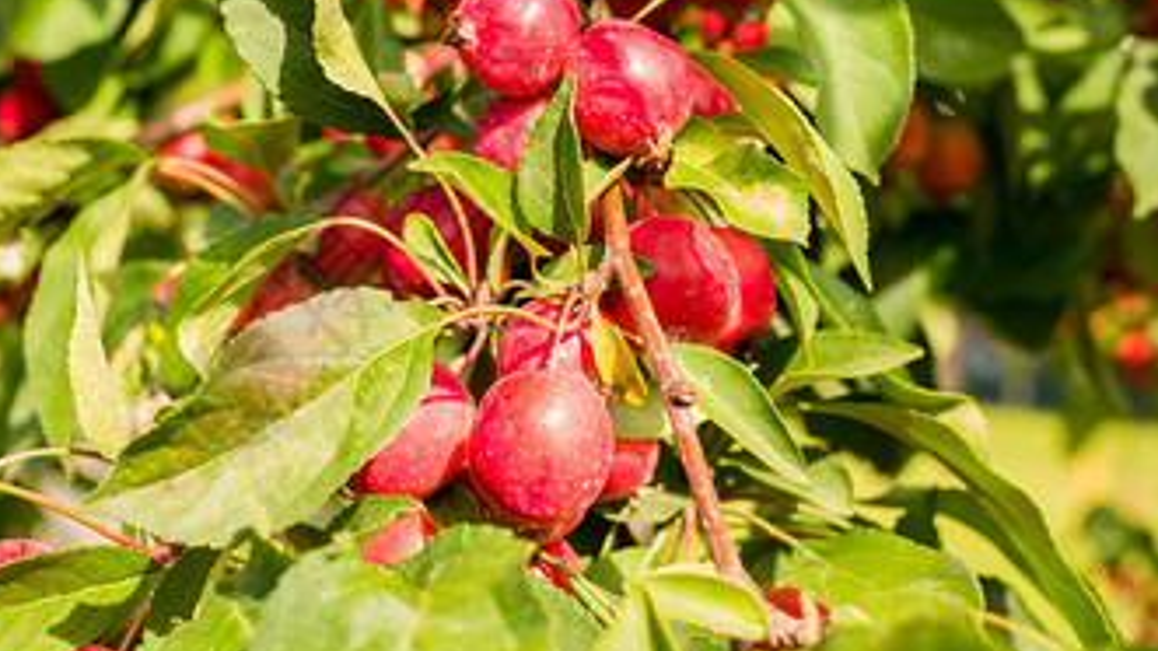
> What would you say the width of the ripe red fruit at [540, 449] is? Use a full sentence.
For the ripe red fruit at [540, 449], the width is 1.0 in.
> Confirm or deny: the green leaf at [278, 421] is wider than 3 in. Return a boolean.
false
> I'd like to know the width of the thin twig at [673, 390]. Use a full sentence.
From the image, the width of the thin twig at [673, 390] is estimated at 0.2 in.
> Checking: how far is the thin twig at [673, 390] from my camera right now? Use a full sentence.
The thin twig at [673, 390] lies at roughly 11.6 in from the camera.
> Find the distance between the green leaf at [278, 421] and the ripe red fruit at [540, 449]. Use a full sentence.
The distance of the green leaf at [278, 421] from the ripe red fruit at [540, 449] is about 1.7 in.
